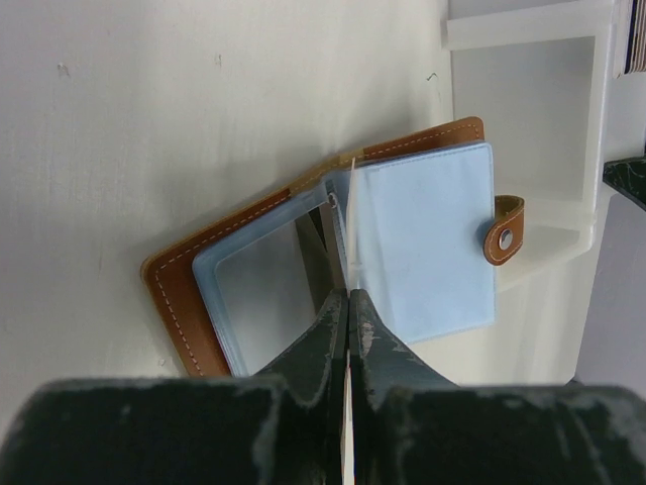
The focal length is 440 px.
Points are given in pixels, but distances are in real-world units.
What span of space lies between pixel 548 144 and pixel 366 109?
0.097 meters

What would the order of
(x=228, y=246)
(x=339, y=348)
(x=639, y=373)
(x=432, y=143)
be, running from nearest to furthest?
(x=339, y=348) < (x=228, y=246) < (x=432, y=143) < (x=639, y=373)

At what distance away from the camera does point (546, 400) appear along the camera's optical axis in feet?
0.102

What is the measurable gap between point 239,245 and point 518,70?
162 millimetres

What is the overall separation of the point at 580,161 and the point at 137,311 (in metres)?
0.201

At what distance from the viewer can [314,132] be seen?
169mm

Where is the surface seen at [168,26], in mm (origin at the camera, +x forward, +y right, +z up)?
(124, -43, 60)

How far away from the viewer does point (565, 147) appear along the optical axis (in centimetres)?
20.4

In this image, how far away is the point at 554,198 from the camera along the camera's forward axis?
218mm

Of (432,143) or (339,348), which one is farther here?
(432,143)

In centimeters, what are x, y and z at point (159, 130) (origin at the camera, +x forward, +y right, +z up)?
(12.8, -4.6, 3.2)

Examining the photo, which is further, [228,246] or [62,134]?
[228,246]

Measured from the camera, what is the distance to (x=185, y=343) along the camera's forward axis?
0.140 metres

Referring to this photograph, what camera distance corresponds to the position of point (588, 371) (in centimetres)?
68.6

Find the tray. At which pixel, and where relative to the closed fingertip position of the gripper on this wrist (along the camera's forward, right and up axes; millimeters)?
[526, 101], offset (61, 92, 89)

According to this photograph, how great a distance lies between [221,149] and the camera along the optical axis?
14.3cm

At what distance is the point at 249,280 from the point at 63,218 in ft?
0.186

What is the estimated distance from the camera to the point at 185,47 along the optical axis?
128mm

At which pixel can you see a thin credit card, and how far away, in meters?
[351, 222], 0.177 meters
